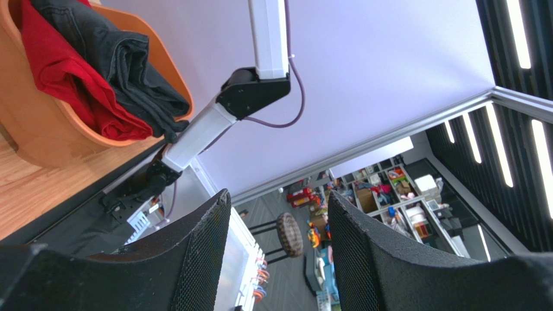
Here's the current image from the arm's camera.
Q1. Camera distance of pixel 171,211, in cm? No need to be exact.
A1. 75

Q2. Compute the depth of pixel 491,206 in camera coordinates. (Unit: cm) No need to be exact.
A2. 414

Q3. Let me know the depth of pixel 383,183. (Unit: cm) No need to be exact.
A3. 540

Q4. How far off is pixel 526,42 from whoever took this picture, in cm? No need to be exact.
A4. 225

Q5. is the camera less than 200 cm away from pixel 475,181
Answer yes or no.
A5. no

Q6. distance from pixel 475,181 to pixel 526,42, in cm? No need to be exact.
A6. 276

